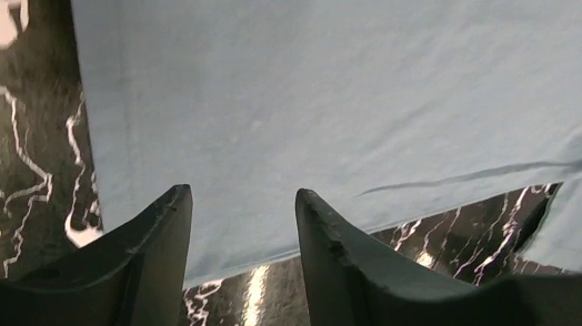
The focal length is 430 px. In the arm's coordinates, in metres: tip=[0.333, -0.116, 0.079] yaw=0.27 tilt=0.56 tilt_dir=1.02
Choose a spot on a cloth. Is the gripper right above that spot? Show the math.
Cloth: pixel (374, 40)
Spot straight below the gripper: (185, 118)
Error right in the picture ≈ 0.103 m
Error up in the picture ≈ 0.028 m
Picture right, in the arm's axes = (cos(yaw), sin(yaw)) = (cos(0.27), sin(0.27)) = (0.964, 0.267)
Picture up, in the arm's axes = (-sin(yaw), cos(yaw)) = (-0.267, 0.964)
Move = error right · picture right + error up · picture up = 0.103 · (0.964, 0.267) + 0.028 · (-0.267, 0.964) = (0.092, 0.054) m
Goal = tip + move = (0.333, -0.116) + (0.092, 0.054) = (0.425, -0.062) m
Distance to move = √(0.092² + 0.054²) = 0.107 m
Lined up (within 0.02 m)? 0.107 ≥ 0.02, so no
